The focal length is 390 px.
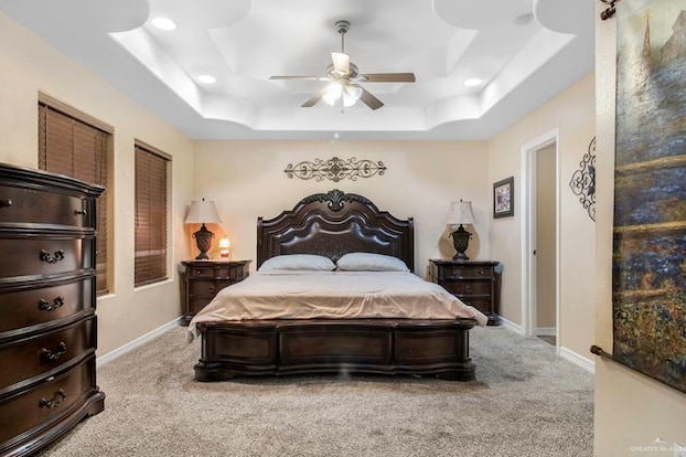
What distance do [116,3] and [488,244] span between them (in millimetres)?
4743

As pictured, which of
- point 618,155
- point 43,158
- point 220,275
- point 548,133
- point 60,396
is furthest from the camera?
point 220,275

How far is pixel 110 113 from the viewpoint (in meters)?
3.45

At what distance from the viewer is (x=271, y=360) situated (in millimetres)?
2898

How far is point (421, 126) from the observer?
4974mm

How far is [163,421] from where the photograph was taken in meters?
2.29

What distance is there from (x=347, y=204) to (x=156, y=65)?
2743 mm

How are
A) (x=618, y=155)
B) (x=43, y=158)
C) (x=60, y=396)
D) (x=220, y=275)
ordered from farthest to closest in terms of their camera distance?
(x=220, y=275) → (x=43, y=158) → (x=60, y=396) → (x=618, y=155)

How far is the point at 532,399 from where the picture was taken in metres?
2.59

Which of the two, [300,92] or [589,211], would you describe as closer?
[589,211]

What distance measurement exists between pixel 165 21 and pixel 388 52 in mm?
1831

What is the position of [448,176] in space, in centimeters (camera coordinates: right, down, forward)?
(145, -72, 539)

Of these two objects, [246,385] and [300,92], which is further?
[300,92]

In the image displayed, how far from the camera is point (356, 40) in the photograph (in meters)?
3.29

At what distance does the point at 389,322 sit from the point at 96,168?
2.79m

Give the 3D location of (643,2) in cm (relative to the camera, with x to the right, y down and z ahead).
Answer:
(98, -74, 128)

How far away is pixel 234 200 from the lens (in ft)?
17.5

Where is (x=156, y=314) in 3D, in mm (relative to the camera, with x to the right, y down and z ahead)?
(-2038, 931, 4247)

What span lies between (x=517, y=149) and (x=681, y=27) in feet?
11.5

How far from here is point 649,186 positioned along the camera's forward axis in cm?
126

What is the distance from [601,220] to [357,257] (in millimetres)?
3336

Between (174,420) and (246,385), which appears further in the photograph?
(246,385)

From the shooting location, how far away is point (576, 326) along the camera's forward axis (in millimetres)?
3357
